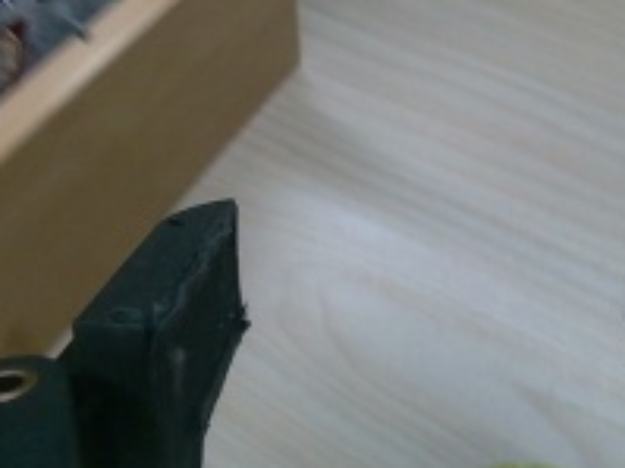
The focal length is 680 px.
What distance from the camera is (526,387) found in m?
0.203

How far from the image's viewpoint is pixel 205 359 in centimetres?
8.4

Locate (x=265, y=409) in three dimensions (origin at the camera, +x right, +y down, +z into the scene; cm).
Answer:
(-1.3, 5.1, 20.3)

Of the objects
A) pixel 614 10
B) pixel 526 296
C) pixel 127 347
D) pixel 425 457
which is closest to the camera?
pixel 127 347

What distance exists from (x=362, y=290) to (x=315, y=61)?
0.339 ft

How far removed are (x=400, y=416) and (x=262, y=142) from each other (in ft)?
0.362

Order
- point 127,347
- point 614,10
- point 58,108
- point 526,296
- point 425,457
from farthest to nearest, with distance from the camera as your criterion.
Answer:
point 614,10, point 526,296, point 425,457, point 58,108, point 127,347

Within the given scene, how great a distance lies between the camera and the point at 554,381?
0.203 meters

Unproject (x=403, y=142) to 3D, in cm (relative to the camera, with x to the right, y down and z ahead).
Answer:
(3.4, -3.4, 25.1)

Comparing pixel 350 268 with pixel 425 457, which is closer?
pixel 425 457

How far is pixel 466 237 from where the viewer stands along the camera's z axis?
9.04 inches

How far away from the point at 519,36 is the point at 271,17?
0.111 metres

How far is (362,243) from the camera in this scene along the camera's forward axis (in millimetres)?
230

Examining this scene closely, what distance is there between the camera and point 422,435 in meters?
0.197

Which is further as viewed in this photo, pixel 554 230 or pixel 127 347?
pixel 554 230

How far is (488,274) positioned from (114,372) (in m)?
0.170

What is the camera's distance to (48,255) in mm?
191

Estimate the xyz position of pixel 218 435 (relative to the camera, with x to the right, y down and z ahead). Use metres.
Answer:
(-0.026, 0.057, 0.200)

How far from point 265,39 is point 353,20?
0.204 ft

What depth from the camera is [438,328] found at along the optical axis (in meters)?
0.213

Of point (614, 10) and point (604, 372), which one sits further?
point (614, 10)

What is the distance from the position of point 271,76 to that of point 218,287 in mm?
181

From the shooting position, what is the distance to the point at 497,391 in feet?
0.665
